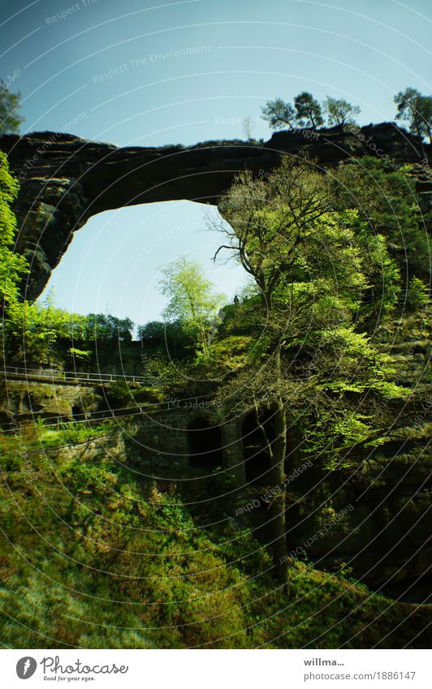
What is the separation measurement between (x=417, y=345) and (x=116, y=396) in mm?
17133

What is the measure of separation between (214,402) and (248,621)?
7.53m

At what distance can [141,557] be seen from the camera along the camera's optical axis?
10.0m

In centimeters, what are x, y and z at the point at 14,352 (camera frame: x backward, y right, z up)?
(-1761, -1145, -46)

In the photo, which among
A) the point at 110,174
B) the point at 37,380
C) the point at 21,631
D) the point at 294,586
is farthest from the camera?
the point at 110,174

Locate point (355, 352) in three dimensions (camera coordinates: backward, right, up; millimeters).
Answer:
(-14039, 6301, -367)

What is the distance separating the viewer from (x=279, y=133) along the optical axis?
32.1 m

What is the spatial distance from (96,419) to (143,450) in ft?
7.94

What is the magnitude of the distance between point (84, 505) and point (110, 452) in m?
2.31

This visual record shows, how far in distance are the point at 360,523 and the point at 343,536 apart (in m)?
0.91

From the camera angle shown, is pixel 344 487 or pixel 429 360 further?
pixel 429 360

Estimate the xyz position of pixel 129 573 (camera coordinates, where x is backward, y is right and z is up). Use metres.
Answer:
(-9.38, -2.62, -6.92)

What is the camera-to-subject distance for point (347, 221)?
18672 mm

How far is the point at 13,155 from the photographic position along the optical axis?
24641mm

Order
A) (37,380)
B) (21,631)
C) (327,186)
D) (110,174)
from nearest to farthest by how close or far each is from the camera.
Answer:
(21,631), (327,186), (37,380), (110,174)

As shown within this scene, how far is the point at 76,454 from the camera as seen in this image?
38.4 ft

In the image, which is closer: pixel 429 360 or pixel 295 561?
pixel 295 561

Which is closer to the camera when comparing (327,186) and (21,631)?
(21,631)

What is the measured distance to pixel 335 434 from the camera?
13.0 m

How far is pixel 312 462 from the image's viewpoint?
45.7 ft

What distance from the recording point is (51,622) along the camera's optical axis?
6.89 m

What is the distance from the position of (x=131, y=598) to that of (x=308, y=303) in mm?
11309

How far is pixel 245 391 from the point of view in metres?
12.2
